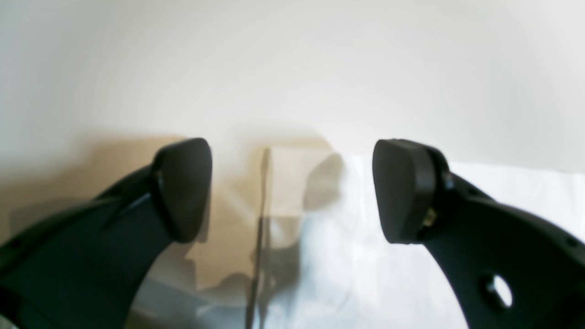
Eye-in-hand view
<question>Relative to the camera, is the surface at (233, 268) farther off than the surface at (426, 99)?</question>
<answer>Nope.</answer>
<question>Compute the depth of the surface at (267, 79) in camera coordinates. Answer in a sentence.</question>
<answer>Looking through the camera, the surface at (267, 79) is about 4.9 inches away.</answer>
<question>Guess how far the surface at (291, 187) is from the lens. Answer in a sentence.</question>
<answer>The estimated depth of the surface at (291, 187) from the camera is 4.9 inches.</answer>
